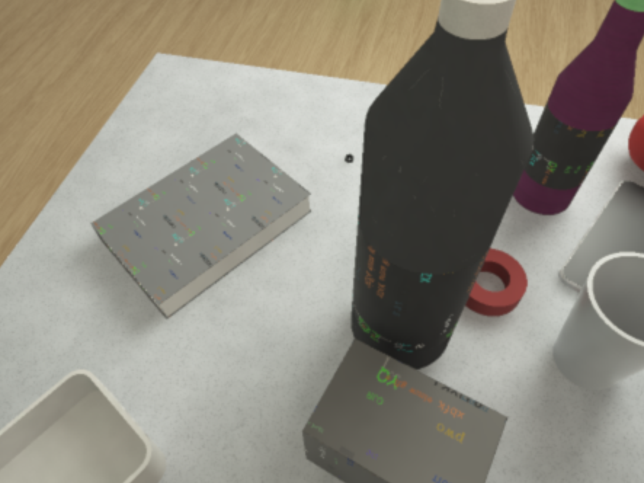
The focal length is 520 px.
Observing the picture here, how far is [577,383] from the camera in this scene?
1.412 feet

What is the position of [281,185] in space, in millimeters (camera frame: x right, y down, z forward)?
(-42, -57, 524)

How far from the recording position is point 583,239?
0.51 m

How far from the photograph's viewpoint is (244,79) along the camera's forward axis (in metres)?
0.67

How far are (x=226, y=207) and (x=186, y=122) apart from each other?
17.4cm

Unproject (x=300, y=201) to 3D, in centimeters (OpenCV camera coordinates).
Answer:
(-2.2, -4.0, 51.1)

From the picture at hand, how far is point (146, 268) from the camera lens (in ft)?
1.54

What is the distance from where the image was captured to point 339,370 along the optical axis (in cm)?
36.4

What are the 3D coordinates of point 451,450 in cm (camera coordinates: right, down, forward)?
(8.1, 13.1, 33.4)

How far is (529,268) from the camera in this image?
49.8cm

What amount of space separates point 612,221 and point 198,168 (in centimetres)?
42.0

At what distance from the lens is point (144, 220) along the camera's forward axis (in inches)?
19.70

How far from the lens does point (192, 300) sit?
0.48m

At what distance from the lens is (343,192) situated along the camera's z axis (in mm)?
555
